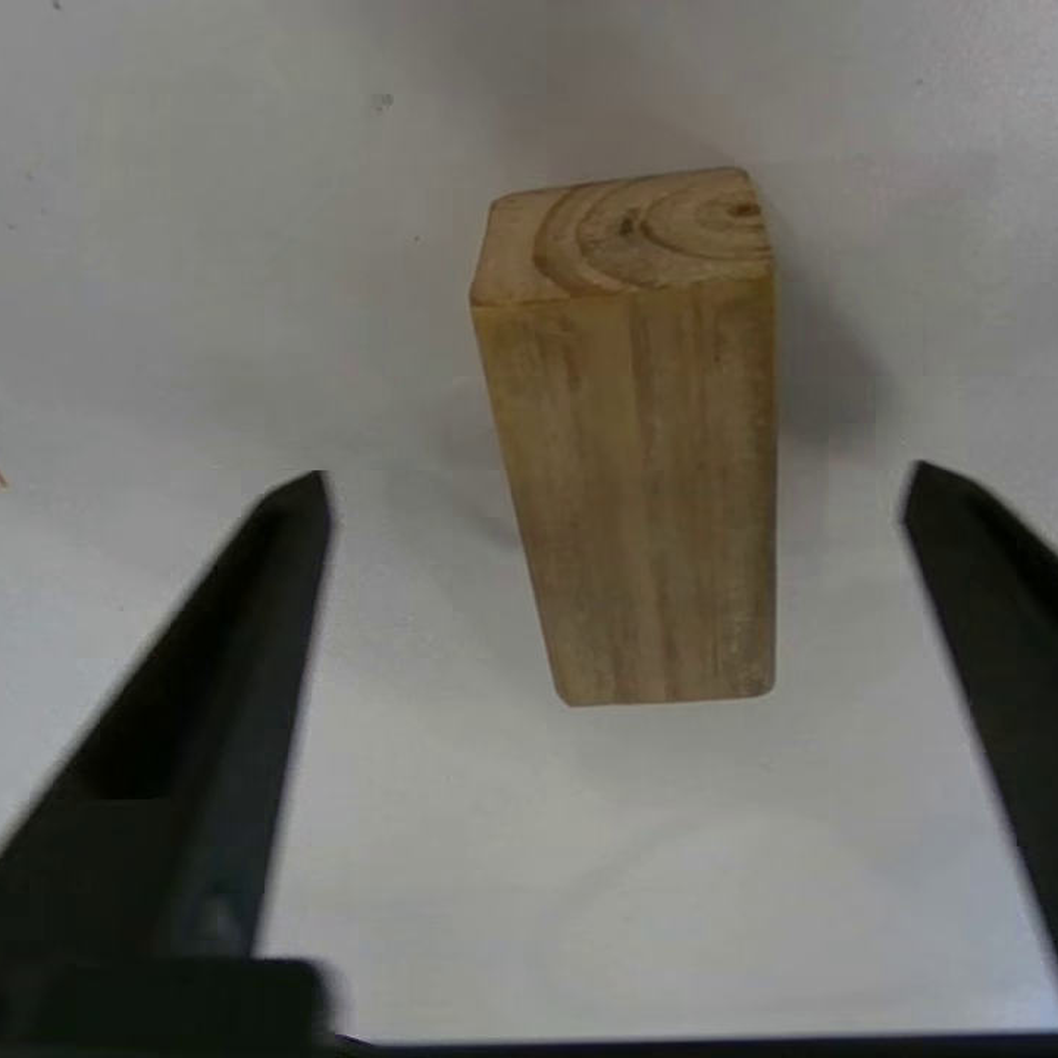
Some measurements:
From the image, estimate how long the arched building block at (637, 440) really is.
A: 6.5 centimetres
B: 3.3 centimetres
A
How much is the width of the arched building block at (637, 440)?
2.9 centimetres
